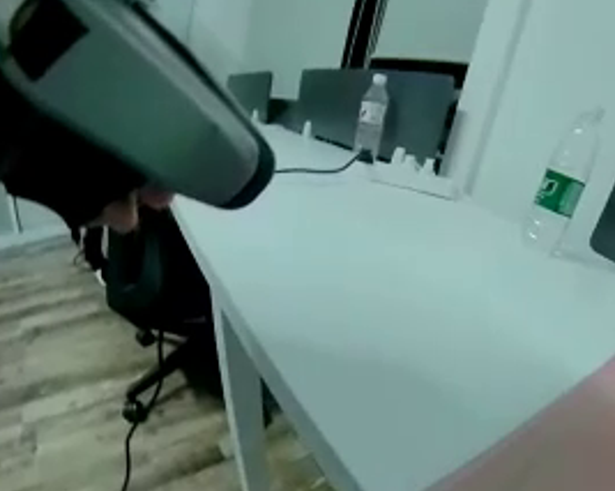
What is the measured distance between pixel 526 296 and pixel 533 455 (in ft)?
0.696

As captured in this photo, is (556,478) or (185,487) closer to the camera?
(556,478)

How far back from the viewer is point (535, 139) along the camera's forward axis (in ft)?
2.223

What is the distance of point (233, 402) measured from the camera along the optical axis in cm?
50.4

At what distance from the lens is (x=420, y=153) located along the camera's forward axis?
86.0 centimetres

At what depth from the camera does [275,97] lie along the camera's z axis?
7.043ft

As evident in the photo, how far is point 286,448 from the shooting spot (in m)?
0.919

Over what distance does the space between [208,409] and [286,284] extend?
3.253 ft

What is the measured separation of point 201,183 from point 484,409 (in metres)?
0.163

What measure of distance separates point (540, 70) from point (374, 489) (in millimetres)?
875

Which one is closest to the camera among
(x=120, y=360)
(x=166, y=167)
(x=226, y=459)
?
(x=166, y=167)

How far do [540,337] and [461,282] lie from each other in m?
0.094

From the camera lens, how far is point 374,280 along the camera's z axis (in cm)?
28.7

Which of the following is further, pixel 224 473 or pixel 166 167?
pixel 224 473

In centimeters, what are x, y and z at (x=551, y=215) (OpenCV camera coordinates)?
(33.6, -6.4, 42.9)

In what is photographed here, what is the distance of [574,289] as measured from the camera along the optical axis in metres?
0.333

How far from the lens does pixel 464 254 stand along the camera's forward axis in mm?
378

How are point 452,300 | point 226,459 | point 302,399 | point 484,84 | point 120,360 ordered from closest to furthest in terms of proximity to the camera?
point 302,399 < point 452,300 < point 484,84 < point 226,459 < point 120,360

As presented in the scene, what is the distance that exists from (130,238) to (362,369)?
32.57 inches

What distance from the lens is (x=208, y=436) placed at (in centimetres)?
96.5

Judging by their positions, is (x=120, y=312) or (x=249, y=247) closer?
(x=249, y=247)

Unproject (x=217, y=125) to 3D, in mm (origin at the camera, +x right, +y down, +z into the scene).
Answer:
(-23, -30, 95)

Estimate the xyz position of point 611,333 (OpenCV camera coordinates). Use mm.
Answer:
(288, 65, 244)
